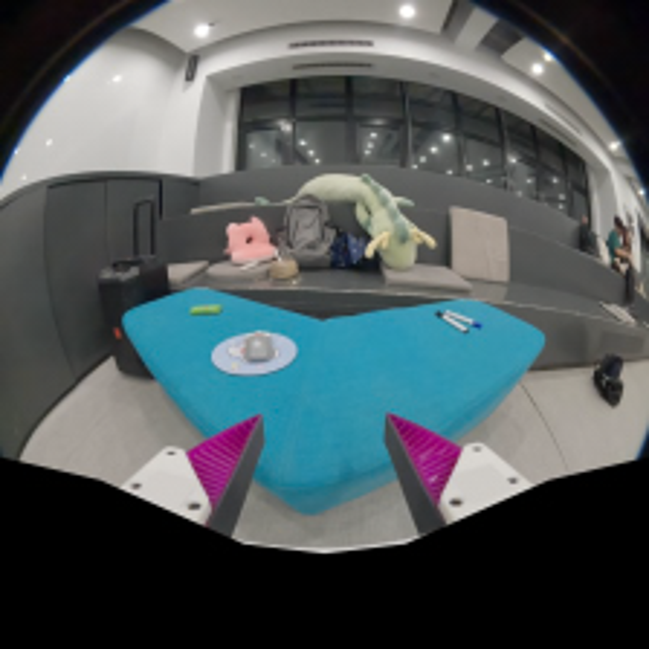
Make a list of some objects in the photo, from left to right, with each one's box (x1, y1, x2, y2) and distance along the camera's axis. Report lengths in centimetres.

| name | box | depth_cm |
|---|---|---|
| black suitcase | [99, 197, 171, 377] | 81.1 |
| gray cushion | [168, 261, 209, 287] | 134.1 |
| gray cushion | [206, 261, 272, 281] | 132.4 |
| light blue round plate | [212, 333, 298, 377] | 53.9 |
| pink plush toy | [226, 217, 275, 264] | 155.0 |
| gray computer mouse | [243, 333, 275, 362] | 53.2 |
| green dragon plush toy | [278, 174, 437, 269] | 120.5 |
| gray backpack | [278, 194, 336, 267] | 140.7 |
| dark blue bag | [330, 232, 368, 269] | 140.4 |
| gray cushion | [382, 264, 472, 293] | 129.5 |
| gray cushion | [449, 206, 510, 281] | 137.2 |

